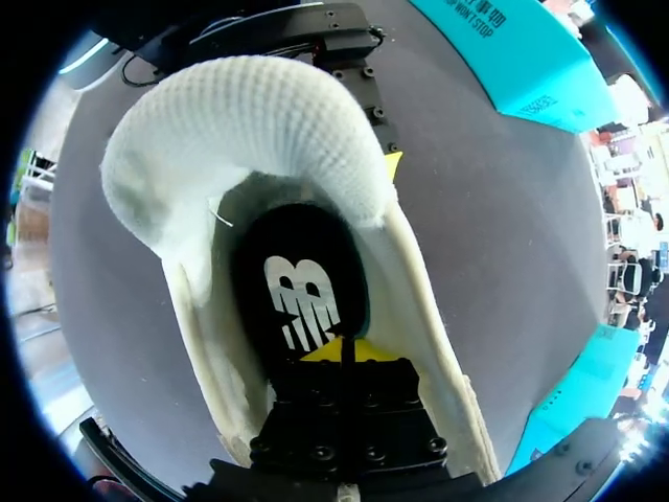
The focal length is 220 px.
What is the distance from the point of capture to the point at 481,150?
0.496 ft

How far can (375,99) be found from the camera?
0.076 metres

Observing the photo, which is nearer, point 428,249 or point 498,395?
point 428,249

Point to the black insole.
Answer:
(298, 283)

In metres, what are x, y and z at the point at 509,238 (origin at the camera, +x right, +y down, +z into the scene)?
(0.142, -0.016, 0.157)

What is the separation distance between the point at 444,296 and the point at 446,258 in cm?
2.7

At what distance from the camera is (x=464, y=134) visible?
0.488 ft

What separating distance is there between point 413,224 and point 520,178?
139 mm

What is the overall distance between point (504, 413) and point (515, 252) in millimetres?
205

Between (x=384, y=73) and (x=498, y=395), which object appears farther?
(x=498, y=395)

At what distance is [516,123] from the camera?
0.526 ft

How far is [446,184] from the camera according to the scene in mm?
146

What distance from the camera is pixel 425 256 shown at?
145 mm

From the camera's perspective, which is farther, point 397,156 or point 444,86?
point 444,86

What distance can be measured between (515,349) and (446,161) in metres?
0.196

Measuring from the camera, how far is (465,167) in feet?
0.488

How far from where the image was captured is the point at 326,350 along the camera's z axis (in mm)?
90

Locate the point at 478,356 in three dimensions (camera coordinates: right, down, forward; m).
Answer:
(0.114, 0.087, 0.156)
